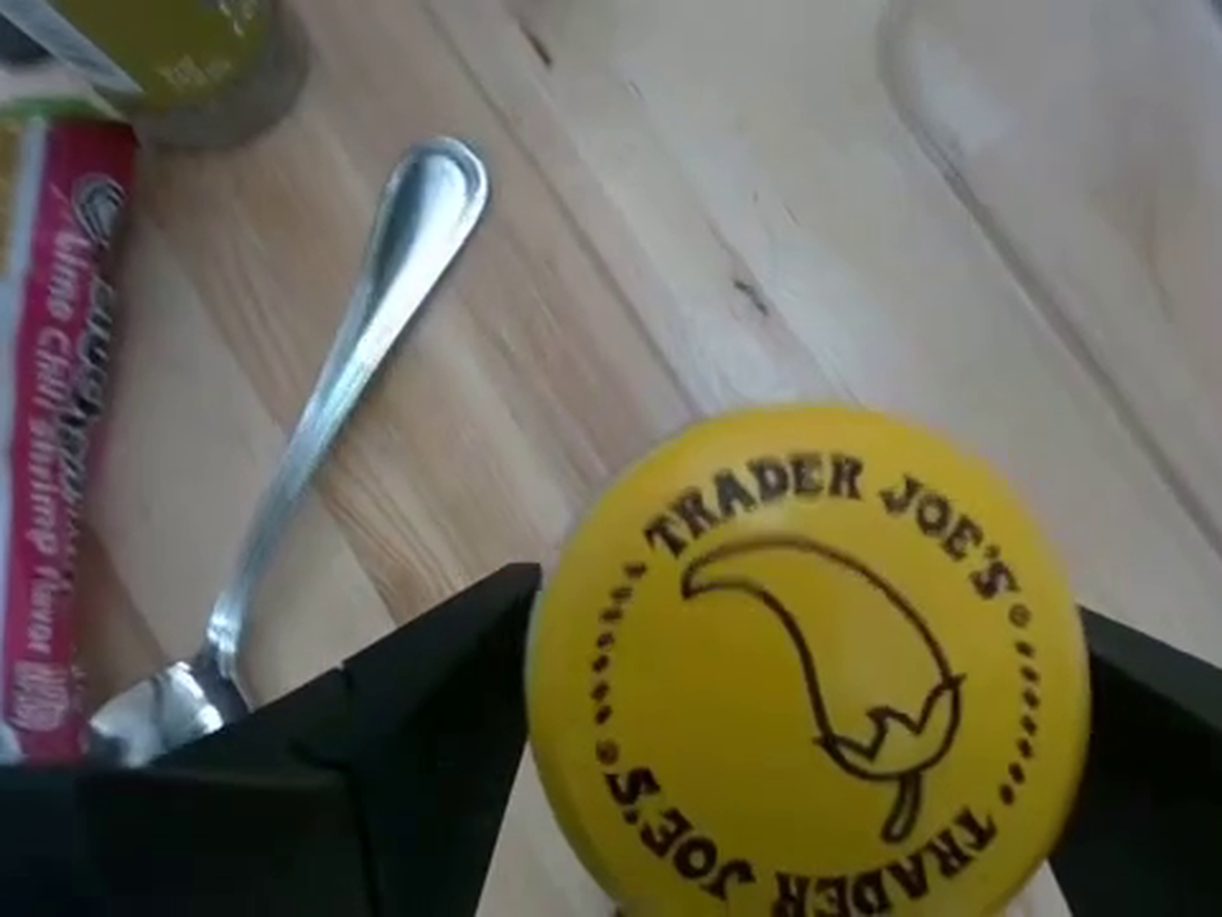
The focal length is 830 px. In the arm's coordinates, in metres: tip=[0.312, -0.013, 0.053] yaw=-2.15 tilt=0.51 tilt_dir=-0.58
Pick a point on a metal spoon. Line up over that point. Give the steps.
Metal spoon: at (314, 434)
Where the gripper would land: (764, 605)
Error right in the image ~ -0.089 m
Error up in the image ~ 0.034 m
Image right, in the arm's axes = (cos(yaw), sin(yaw)) = (cos(-2.15), sin(-2.15)) = (-0.547, -0.837)
Image up, in the arm's axes = (-sin(yaw), cos(yaw)) = (0.837, -0.547)
Move = error right * image right + error up * image up = -0.089 * (-0.547, -0.837) + 0.034 * (0.837, -0.547) = (0.077, 0.056) m
Goal = tip + move = (0.312, -0.013) + (0.077, 0.056) = (0.389, 0.043) m
Distance to move = sqrt(0.077**2 + 0.056**2) = 0.095 m
Lined up already (within 0.02 m)? 0.095 >= 0.02, so no
